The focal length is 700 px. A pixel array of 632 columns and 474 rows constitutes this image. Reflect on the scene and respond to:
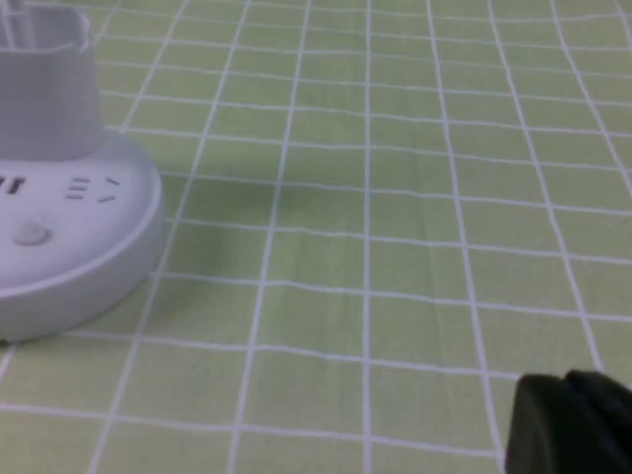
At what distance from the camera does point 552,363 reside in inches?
12.18

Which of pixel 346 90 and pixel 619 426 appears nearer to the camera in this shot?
pixel 619 426

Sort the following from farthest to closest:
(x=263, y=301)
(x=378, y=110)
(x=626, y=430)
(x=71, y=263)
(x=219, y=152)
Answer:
(x=378, y=110), (x=219, y=152), (x=263, y=301), (x=71, y=263), (x=626, y=430)

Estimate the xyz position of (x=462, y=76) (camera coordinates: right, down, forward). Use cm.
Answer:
(10.5, -11.5, 51.0)

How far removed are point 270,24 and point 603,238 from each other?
0.31 meters

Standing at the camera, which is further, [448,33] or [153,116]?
[448,33]

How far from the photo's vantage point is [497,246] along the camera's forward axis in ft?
1.21

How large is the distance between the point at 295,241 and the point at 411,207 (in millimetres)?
71

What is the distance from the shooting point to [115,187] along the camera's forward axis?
1.071 feet

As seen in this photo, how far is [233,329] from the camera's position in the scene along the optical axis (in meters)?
0.31

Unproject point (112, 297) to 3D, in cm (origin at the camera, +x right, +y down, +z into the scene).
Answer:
(-8.9, 2.7, 30.8)

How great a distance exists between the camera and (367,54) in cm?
52.6

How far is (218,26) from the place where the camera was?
21.43 inches

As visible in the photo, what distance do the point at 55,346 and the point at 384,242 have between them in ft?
0.54

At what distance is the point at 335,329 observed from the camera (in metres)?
0.31

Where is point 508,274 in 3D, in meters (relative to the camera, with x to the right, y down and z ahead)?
(0.095, 0.019, 0.351)

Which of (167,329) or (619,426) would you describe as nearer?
(619,426)

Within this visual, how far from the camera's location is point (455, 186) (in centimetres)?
40.6

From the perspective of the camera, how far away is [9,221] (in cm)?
30.2

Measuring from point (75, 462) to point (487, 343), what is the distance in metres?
0.18

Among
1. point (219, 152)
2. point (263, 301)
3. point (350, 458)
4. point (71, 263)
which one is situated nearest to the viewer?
point (350, 458)

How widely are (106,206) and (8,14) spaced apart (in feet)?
0.31

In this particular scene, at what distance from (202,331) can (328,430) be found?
7.2cm
